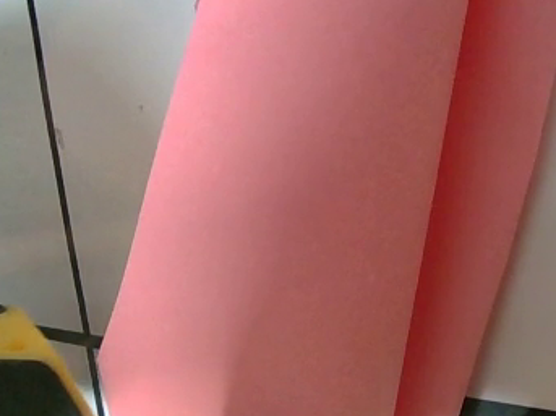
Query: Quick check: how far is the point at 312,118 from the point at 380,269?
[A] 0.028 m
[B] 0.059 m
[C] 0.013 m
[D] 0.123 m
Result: A
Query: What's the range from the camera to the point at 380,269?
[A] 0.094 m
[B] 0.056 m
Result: A
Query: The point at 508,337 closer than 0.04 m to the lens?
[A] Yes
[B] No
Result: B
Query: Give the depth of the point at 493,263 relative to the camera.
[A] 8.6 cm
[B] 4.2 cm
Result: A
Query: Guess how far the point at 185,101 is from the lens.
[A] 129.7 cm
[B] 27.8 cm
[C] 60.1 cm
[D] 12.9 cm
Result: D
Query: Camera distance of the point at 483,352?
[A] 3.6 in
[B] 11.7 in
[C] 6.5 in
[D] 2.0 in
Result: A
